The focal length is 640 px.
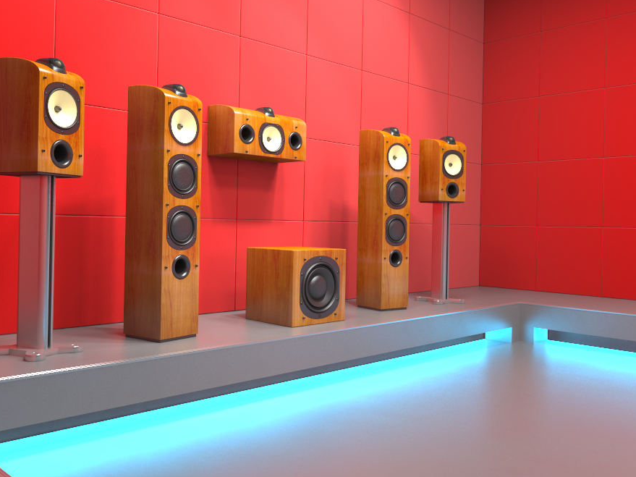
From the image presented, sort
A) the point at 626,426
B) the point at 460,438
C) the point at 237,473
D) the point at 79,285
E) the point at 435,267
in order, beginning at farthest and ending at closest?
the point at 435,267, the point at 79,285, the point at 626,426, the point at 460,438, the point at 237,473

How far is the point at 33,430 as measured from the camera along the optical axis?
2.21m

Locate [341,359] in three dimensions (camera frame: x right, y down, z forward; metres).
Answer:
(0.11, 0.56, 2.97)

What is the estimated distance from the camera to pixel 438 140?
4004 mm

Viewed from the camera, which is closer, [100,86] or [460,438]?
[460,438]

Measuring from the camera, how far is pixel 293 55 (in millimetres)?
3767

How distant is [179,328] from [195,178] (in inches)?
24.5

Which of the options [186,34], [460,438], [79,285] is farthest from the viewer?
[186,34]

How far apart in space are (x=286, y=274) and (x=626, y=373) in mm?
1818

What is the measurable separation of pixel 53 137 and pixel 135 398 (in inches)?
37.4

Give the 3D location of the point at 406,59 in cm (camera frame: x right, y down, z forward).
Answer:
(63, -127, 452)

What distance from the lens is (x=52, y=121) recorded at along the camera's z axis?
224 centimetres

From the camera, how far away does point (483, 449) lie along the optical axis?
2.12 metres

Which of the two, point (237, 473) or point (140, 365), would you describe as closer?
point (237, 473)

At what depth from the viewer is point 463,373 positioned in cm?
322

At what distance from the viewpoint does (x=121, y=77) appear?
302cm

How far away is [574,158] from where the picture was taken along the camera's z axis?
4.70 m

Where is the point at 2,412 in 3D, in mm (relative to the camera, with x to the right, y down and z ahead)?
(-939, 517, 1945)

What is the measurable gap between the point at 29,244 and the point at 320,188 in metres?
1.98

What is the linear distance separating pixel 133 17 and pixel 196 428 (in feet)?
6.35

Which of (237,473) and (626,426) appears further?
(626,426)

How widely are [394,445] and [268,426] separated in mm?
472

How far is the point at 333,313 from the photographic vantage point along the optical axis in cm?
319
